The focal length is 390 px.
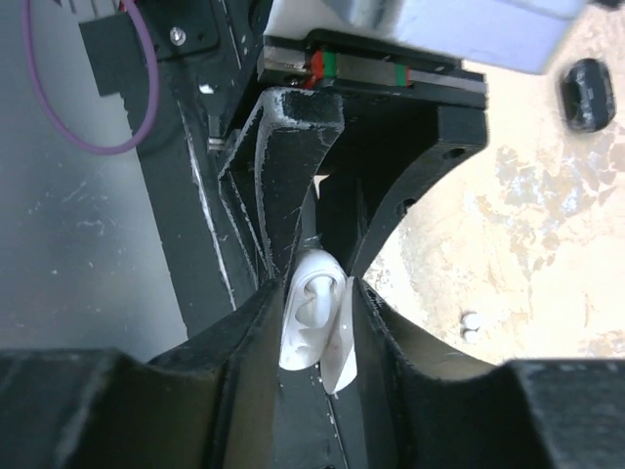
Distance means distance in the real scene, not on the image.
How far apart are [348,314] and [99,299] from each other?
287 millimetres

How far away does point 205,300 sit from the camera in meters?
0.356

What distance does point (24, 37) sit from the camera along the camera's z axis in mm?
333

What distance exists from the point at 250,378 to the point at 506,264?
35.6 cm

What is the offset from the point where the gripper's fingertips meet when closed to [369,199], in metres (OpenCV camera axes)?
(0.021, -0.034, 0.004)

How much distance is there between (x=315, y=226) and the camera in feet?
0.638

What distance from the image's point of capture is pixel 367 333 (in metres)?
0.099

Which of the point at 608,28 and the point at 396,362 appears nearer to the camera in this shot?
the point at 396,362

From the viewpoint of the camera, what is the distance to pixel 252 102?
134 mm

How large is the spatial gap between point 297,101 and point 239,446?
0.080m

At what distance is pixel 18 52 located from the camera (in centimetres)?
33.6

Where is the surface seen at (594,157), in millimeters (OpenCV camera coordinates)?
(268, -81, 371)

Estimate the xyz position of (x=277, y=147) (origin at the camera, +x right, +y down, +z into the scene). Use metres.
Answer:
(-0.012, -0.026, 0.108)

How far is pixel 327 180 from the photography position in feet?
0.610

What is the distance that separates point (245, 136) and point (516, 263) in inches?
13.10

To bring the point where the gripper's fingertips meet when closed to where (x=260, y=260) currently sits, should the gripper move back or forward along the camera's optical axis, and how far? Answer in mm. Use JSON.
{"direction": "forward", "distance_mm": 24}

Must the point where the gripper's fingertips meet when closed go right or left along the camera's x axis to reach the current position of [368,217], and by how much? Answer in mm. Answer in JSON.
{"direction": "right", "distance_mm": 21}

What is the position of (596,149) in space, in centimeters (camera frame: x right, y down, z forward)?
(27.0, -8.8, 37.1)

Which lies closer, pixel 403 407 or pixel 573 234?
pixel 403 407

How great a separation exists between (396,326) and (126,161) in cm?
33.1

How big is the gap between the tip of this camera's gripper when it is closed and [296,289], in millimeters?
14

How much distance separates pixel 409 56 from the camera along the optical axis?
0.112m

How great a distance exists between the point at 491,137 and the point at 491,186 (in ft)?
0.153

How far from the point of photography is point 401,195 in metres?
0.146

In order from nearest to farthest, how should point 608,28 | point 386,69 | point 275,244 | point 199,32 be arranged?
1. point 386,69
2. point 275,244
3. point 199,32
4. point 608,28

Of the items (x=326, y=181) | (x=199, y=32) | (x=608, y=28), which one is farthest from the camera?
(x=608, y=28)

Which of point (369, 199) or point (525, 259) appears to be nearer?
point (369, 199)
